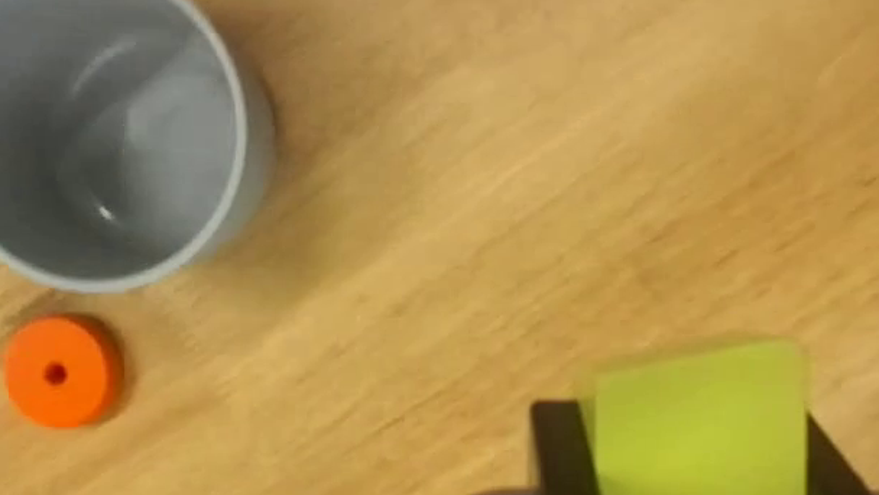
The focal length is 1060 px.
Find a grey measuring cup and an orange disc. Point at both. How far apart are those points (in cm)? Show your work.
Grey measuring cup: at (83, 112), depth ≈ 33.5 cm
Orange disc: at (62, 369), depth ≈ 34.9 cm
Offset in the image plane ≈ 8.2 cm
Depth offset = 34.9 - 33.5 = 1.4 cm
Straight-line distance = √(offset in the image plane² + depth offset²) = √(8.2² + 1.4²) = 8.3 cm
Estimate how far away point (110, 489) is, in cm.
35.6
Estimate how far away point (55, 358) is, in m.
0.341
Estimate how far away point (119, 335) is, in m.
0.349
